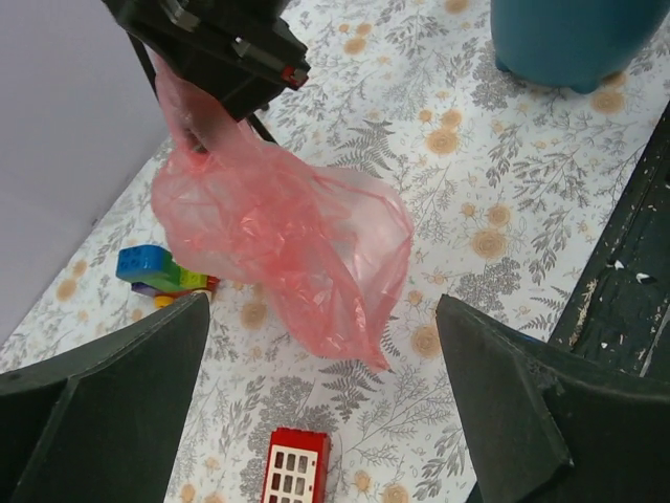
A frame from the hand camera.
Prompt: Left or right of the gripper: the crinkled bag at column 247, row 214?
Response: Left for the crinkled bag at column 247, row 214.

Prompt: How far is the crinkled bag at column 247, row 214 beyond where the jaws currently end, along the gripper axis (cm)?
Response: About 10.5 cm, forward only.

